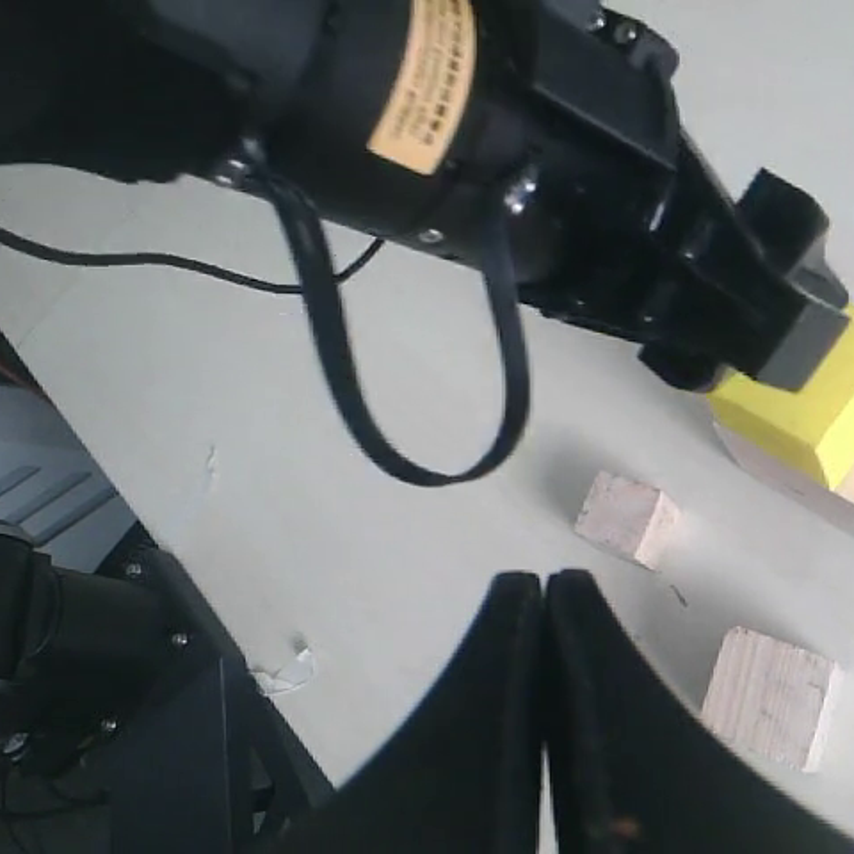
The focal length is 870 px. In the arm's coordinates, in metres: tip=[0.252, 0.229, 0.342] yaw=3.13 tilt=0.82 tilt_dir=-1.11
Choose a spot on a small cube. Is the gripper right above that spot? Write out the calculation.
Small cube: pixel (771, 698)
Where the gripper would land: (833, 699)
Error right in the image ≈ -0.026 m
Error up in the image ≈ 0.000 m
Image right, in the arm's axes = (cos(yaw), sin(yaw)) = (cos(3.13), sin(3.13)) = (-1.000, 0.012)
Image up, in the arm's axes = (-sin(yaw), cos(yaw)) = (-0.012, -1.000)
Move = error right × image right + error up × image up = -0.026 × (-1.000, 0.012) + 0.000 × (-0.012, -1.000) = (0.026, 0.000) m
New position = tip + move = (0.252, 0.229) + (0.026, 0.000) = (0.278, 0.229) m
Distance to move = √(0.026² + 0.000²) = 0.026 m
Lined up (within 0.02 m)? 0.026 ≥ 0.02, so no
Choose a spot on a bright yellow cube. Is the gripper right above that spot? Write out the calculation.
Bright yellow cube: pixel (817, 427)
Where the gripper would land: (833, 699)
Error right in the image ≈ 0.015 m
Error up in the image ≈ 0.097 m
Image right, in the arm's axes = (cos(yaw), sin(yaw)) = (cos(3.13), sin(3.13)) = (-1.000, 0.012)
Image up, in the arm's axes = (-sin(yaw), cos(yaw)) = (-0.012, -1.000)
Move = error right × image right + error up × image up = 0.015 × (-1.000, 0.012) + 0.097 × (-0.012, -1.000) = (-0.016, -0.097) m
New position = tip + move = (0.252, 0.229) + (-0.016, -0.097) = (0.236, 0.132) m
Distance to move = √((-0.016)² + (-0.097)²) = 0.098 m
Lined up (within 0.02 m)? 0.098 ≥ 0.02, so no
